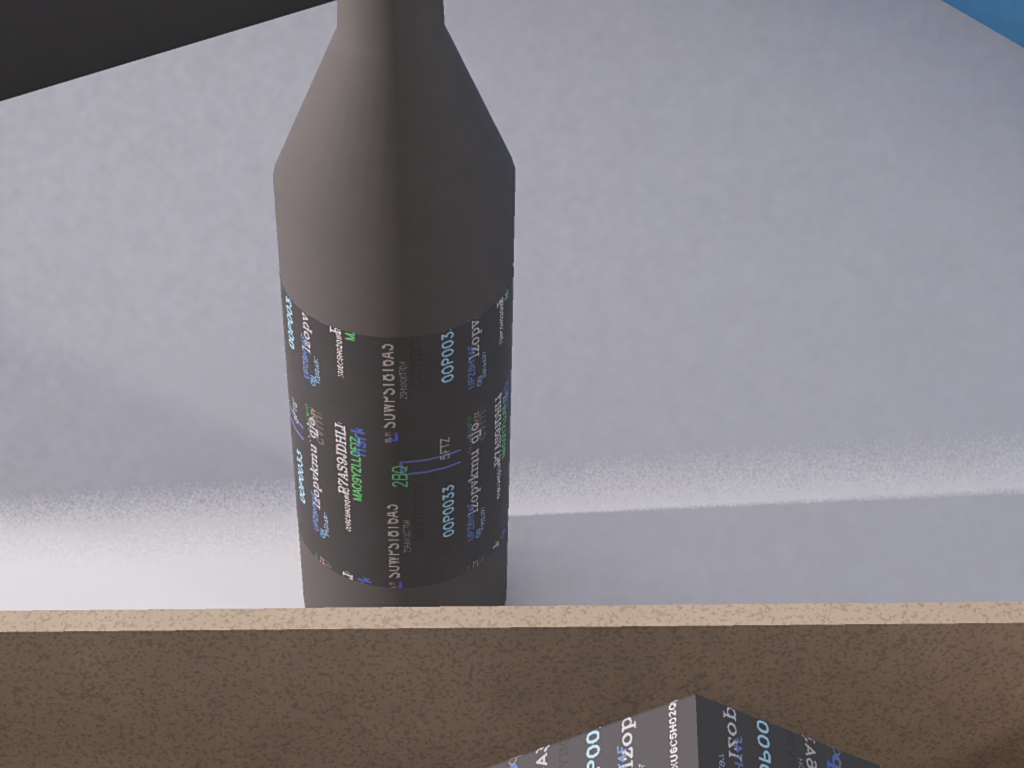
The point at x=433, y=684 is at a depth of 19.5 inches.
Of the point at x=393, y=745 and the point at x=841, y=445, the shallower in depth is the point at x=393, y=745.
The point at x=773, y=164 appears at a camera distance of 37.7 inches.
